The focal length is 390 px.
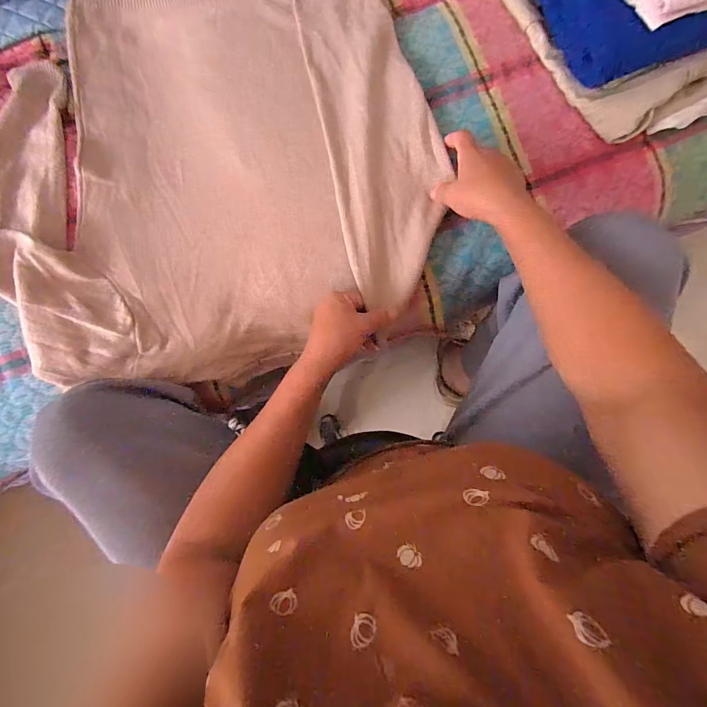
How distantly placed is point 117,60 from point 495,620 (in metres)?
0.74

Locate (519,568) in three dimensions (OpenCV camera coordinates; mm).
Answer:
(88, 114, 227)

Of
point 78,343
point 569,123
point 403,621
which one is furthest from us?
point 569,123

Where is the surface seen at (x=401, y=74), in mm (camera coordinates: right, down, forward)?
(60, -358, 465)

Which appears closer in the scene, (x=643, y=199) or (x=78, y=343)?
(x=78, y=343)

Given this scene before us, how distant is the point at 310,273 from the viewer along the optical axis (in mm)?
483

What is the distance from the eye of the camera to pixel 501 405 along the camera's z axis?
0.46 m

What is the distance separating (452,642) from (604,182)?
531mm

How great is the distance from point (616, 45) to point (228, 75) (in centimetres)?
48.9

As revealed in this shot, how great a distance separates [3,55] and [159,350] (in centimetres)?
49.5

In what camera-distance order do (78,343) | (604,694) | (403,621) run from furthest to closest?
(78,343) > (403,621) > (604,694)

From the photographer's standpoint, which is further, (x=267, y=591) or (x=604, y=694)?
(x=267, y=591)

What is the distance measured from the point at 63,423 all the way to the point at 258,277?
0.26m

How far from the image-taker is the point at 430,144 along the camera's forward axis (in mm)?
475

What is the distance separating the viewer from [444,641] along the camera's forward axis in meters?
0.21

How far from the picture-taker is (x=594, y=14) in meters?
0.45

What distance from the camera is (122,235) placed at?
46.1 centimetres

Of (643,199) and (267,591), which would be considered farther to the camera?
(643,199)

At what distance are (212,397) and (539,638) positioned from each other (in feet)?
1.36

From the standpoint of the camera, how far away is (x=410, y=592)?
244 millimetres

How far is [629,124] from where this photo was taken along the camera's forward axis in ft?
1.56

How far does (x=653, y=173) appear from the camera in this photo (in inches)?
19.93

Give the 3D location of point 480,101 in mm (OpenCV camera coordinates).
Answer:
(164, -333, 488)
